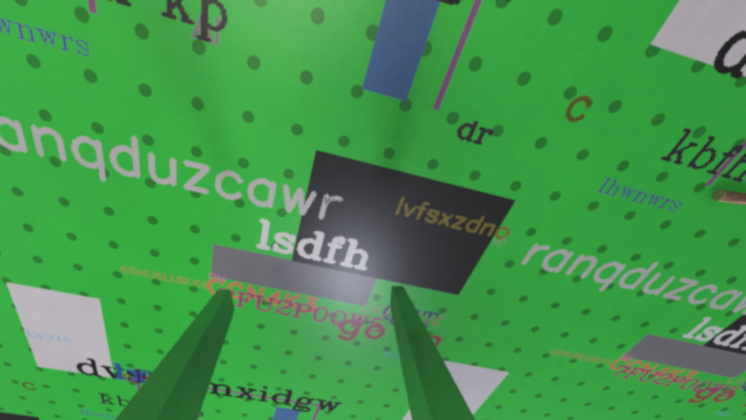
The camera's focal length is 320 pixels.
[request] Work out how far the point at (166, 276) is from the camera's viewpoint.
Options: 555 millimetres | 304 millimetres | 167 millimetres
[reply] 167 millimetres
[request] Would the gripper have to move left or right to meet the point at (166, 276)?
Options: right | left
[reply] left
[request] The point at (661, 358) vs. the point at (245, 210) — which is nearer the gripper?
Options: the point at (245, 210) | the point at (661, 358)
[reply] the point at (245, 210)
